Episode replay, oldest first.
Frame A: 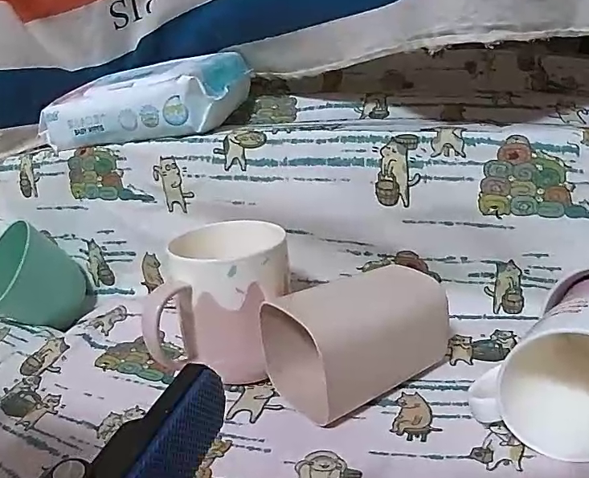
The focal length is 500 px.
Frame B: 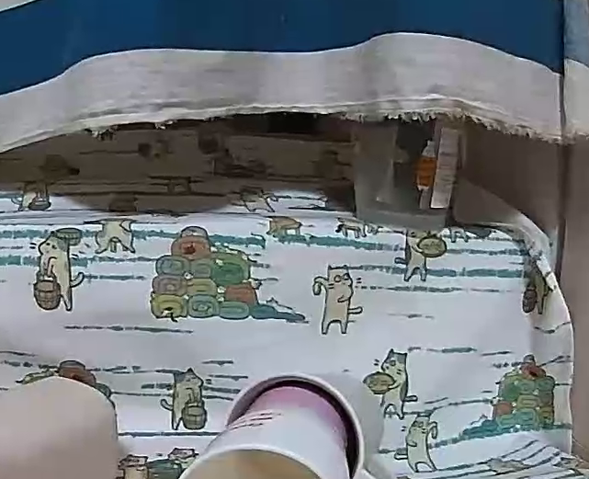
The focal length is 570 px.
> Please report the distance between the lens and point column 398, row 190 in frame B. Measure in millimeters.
about 411 mm
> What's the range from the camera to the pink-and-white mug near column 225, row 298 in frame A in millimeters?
about 296 mm
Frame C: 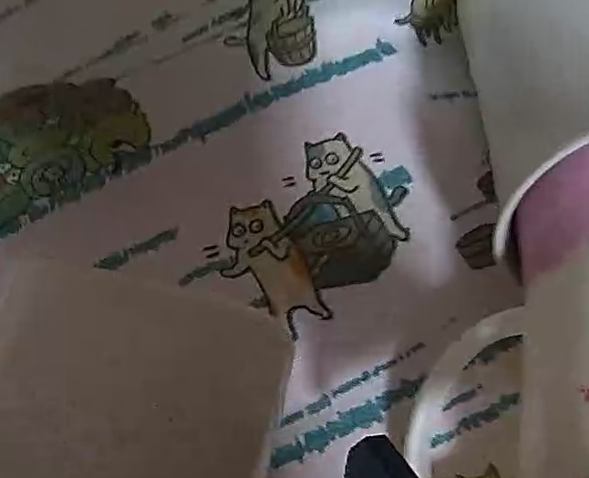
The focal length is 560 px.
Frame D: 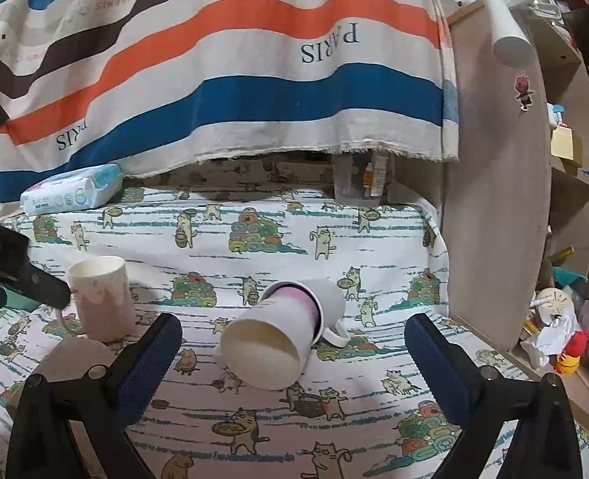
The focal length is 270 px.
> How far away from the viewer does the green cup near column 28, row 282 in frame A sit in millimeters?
about 412 mm
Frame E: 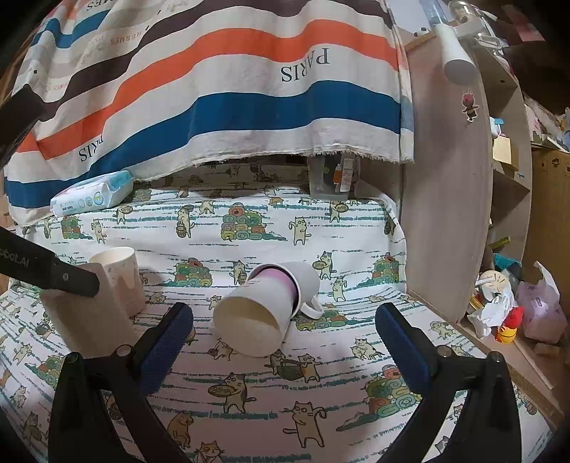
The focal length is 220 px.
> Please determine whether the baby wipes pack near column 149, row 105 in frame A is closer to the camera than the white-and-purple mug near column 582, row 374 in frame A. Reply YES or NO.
NO
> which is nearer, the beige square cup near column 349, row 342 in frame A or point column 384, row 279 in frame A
the beige square cup near column 349, row 342 in frame A
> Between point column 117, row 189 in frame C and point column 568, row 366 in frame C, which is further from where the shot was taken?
point column 117, row 189 in frame C
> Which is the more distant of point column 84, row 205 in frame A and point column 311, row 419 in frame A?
point column 84, row 205 in frame A
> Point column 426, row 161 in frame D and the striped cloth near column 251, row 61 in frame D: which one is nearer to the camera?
the striped cloth near column 251, row 61 in frame D
